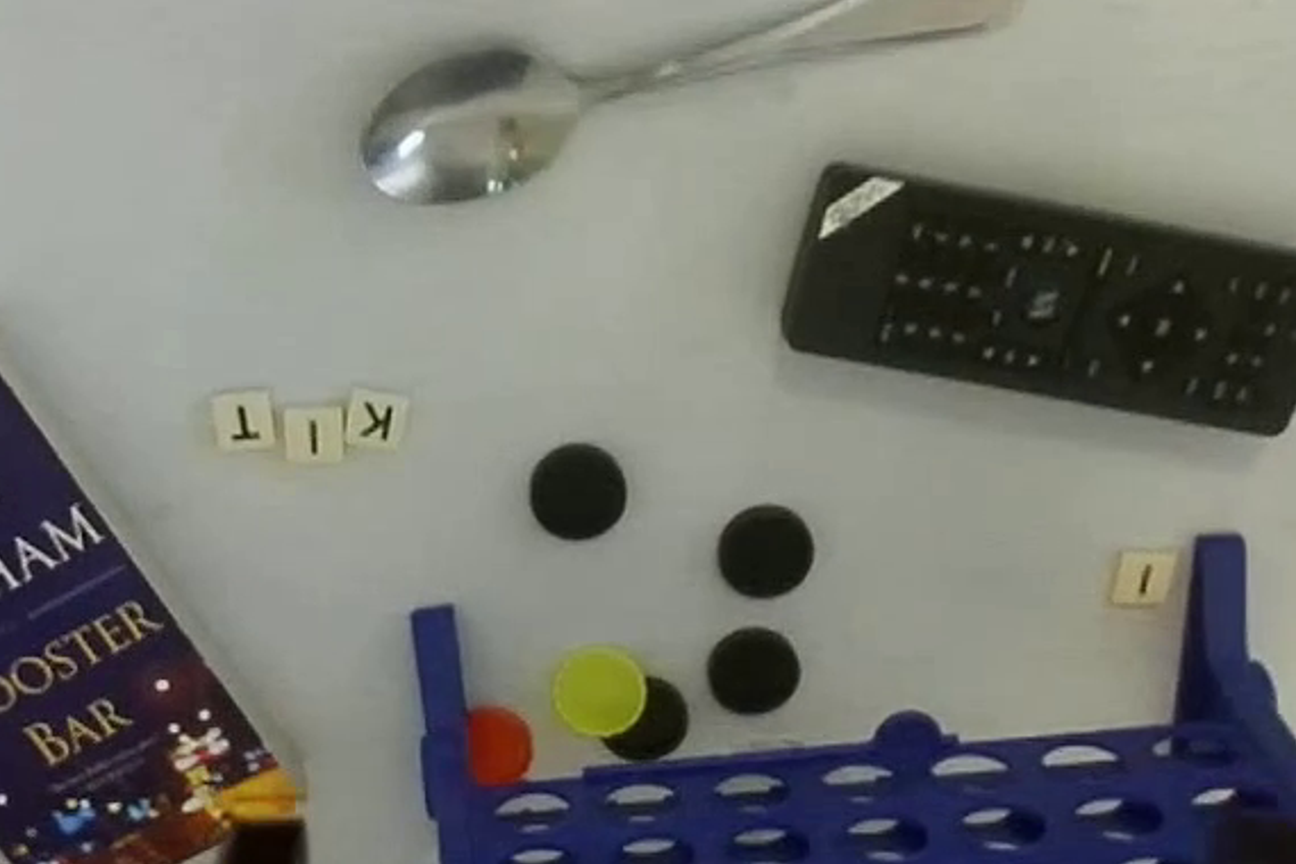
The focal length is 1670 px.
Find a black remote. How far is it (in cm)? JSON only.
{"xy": [981, 287], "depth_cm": 48.8}
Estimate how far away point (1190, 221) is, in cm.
50.2
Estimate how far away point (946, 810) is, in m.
0.507
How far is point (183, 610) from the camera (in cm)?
57.0
